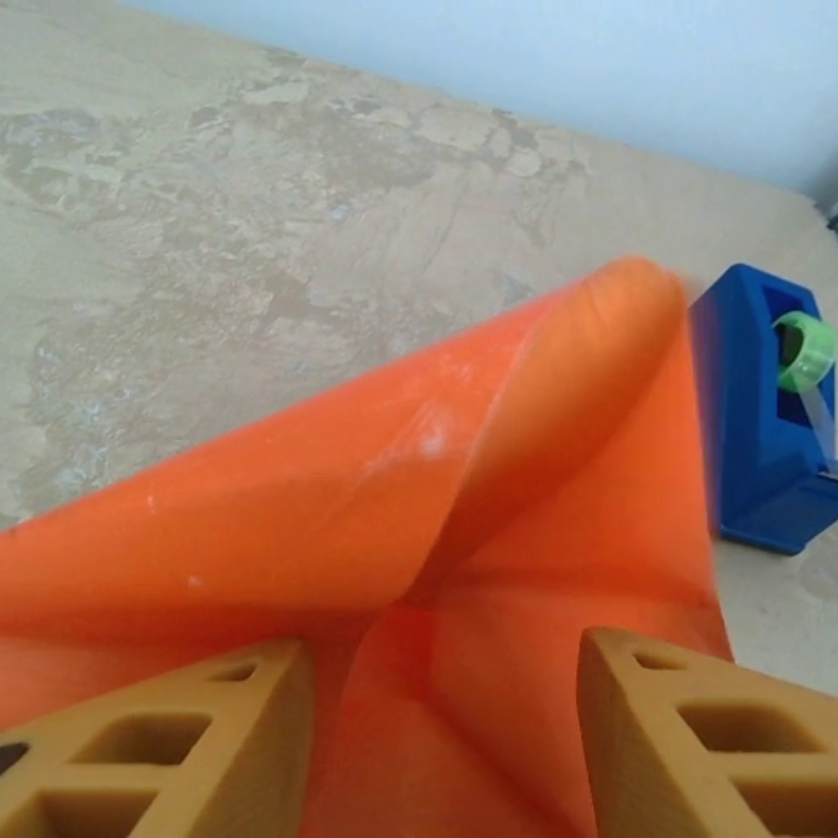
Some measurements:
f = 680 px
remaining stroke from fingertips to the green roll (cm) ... 27
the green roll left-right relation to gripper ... right
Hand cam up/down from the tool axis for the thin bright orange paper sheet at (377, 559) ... up
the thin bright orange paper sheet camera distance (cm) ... 7
